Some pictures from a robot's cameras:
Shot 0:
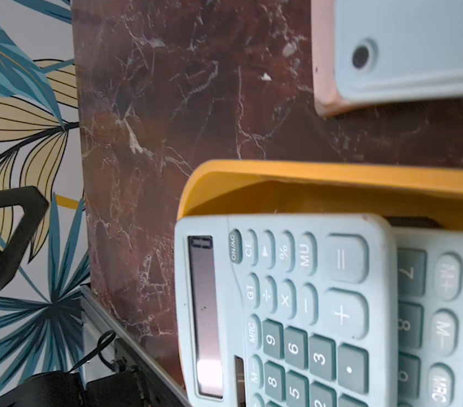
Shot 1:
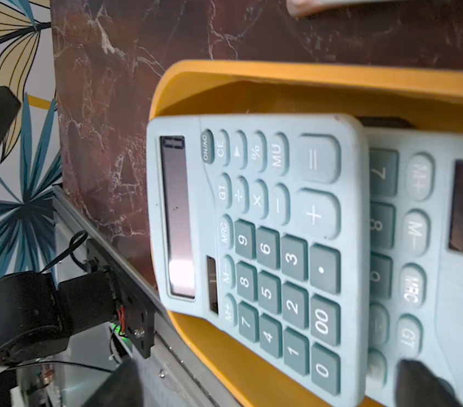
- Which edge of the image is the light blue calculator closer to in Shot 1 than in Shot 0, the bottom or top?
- Top
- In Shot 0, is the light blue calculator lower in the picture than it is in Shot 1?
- Yes
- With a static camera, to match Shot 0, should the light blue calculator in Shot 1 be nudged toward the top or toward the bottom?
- Toward the bottom
